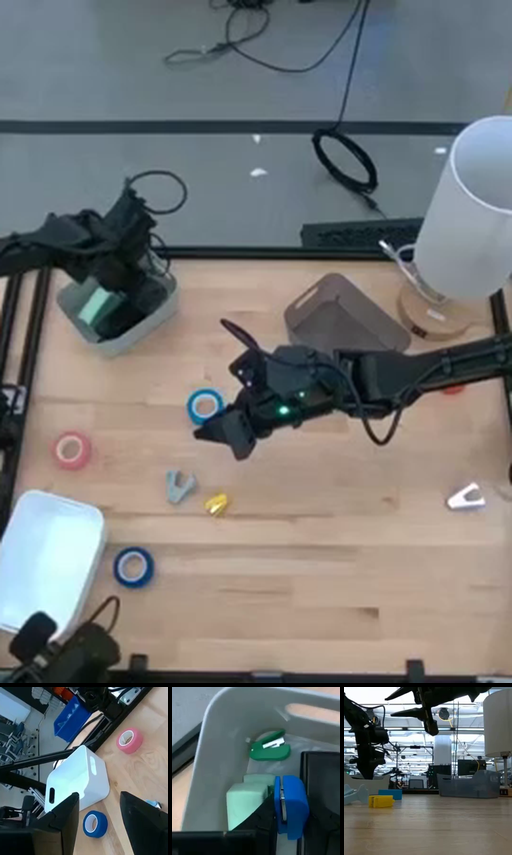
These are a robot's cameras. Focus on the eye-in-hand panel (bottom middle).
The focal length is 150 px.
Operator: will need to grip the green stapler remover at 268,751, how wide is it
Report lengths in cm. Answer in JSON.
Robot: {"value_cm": 2.3}
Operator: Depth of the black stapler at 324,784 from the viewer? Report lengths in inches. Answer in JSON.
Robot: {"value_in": 4.2}
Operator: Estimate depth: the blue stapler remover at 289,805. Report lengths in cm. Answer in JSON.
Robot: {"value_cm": 8.2}
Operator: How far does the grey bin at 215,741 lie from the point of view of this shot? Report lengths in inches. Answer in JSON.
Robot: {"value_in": 3.8}
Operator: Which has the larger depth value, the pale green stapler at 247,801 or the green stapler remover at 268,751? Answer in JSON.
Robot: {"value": "green stapler remover"}
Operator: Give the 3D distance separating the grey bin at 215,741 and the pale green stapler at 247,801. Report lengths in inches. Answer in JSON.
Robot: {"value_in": 1.7}
